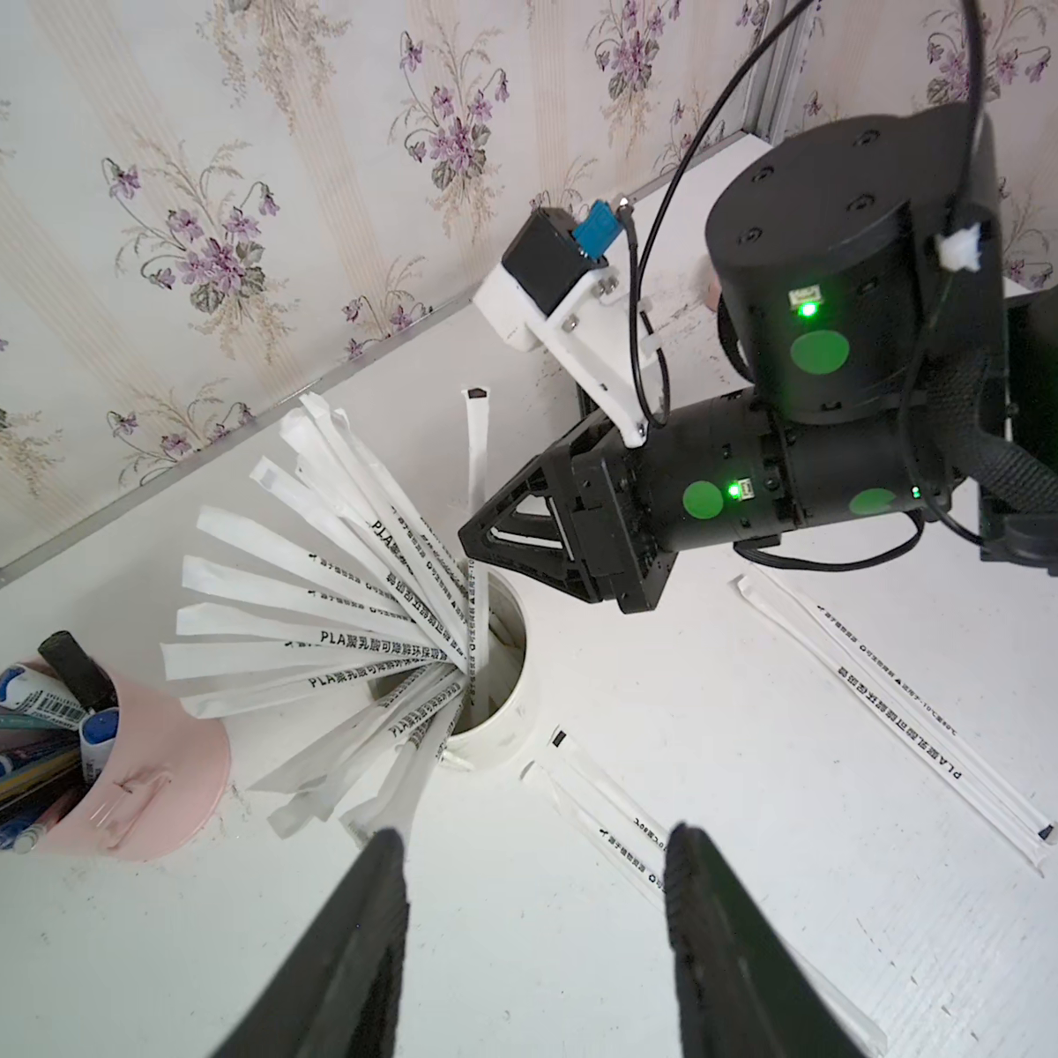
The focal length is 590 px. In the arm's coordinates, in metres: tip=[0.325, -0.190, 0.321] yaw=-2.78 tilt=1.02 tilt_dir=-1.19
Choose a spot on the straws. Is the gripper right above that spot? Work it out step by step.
Straws: pixel (309, 622)
Going straight down, the gripper lands at: (564, 897)
Error right in the image ≈ -0.127 m
Error up in the image ≈ 0.109 m
Image right, in the arm's axes = (cos(yaw), sin(yaw)) = (cos(-2.78), sin(-2.78)) = (-0.935, -0.354)
Image up, in the arm's axes = (-sin(yaw), cos(yaw)) = (0.354, -0.935)
Move = error right × image right + error up × image up = -0.127 × (-0.935, -0.354) + 0.109 × (0.354, -0.935) = (0.157, -0.057) m
New position = tip + move = (0.325, -0.190) + (0.157, -0.057) = (0.482, -0.247) m
Length of the move = √(0.157² + (-0.057)²) = 0.167 m
Lined up (within 0.02 m)? 0.167 ≥ 0.02, so no
